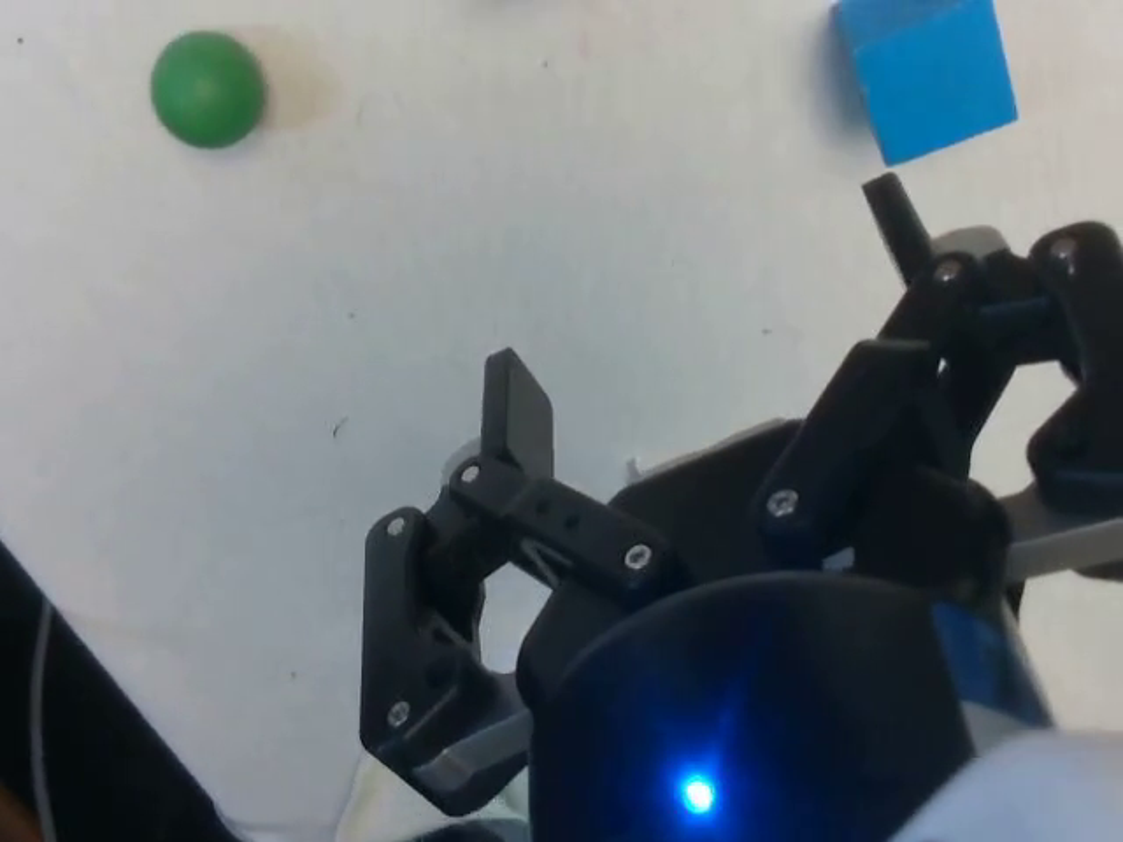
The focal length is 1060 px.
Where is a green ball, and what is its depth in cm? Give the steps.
Location: (209, 88)
Edge pixels: (150, 89), (267, 89)
Size in the image = 267 - 150 = 117 px
Real size ~ 4.4 cm
Distance from the camera = focal length * real size / size in the image = 1060 * 4.4 / 117 = 39.9 cm
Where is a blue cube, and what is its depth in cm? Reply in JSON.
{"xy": [929, 72], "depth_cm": 37.9}
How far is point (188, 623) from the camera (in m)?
0.667
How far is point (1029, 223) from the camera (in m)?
0.469
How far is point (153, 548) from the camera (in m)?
0.625
